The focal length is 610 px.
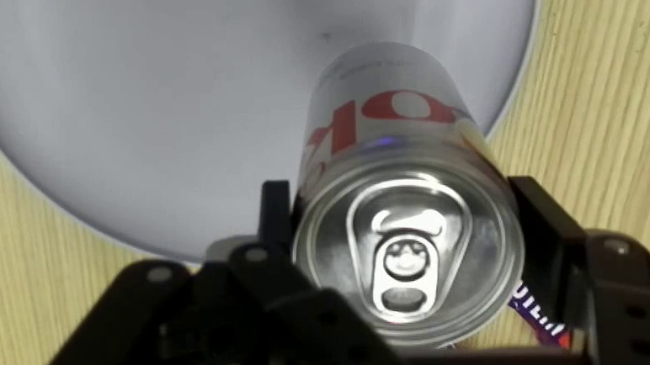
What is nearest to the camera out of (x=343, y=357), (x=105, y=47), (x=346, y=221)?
(x=343, y=357)

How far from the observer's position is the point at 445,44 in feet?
0.938

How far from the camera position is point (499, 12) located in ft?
0.910

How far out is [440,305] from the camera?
0.154 metres

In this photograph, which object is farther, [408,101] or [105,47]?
[105,47]

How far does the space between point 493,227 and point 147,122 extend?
19.9cm

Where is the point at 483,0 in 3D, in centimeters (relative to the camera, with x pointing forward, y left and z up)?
(27.6, -7.1, 8.2)

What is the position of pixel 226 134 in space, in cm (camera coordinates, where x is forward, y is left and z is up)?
(30.1, 4.9, 2.4)

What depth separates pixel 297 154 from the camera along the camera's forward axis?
1.011 feet

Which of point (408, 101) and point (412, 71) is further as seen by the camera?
point (412, 71)

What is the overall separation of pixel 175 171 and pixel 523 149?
0.578ft

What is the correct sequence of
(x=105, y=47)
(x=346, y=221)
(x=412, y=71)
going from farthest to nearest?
(x=105, y=47)
(x=412, y=71)
(x=346, y=221)

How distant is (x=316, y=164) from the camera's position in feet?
0.510

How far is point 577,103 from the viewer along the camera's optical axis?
0.307 m

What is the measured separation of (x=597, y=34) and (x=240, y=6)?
0.167 metres

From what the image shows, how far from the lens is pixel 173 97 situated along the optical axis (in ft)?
0.956

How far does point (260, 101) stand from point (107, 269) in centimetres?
13.1

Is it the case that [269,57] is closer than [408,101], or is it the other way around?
[408,101]

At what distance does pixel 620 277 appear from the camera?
11.7cm

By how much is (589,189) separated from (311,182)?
8.91 inches

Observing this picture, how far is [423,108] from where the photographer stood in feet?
0.545

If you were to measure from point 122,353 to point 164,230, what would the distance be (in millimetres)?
228

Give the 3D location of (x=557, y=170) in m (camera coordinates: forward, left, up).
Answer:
(0.323, -0.119, 0.007)
